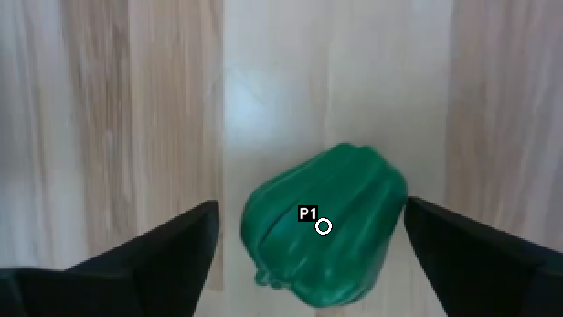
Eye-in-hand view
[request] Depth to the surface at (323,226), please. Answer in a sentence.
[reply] The z-distance from the camera to the surface at (323,226) is 8.7 centimetres.
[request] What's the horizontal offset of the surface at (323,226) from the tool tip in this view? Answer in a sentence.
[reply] The side offset from the fingertips to the surface at (323,226) works out to 0.2 centimetres right.
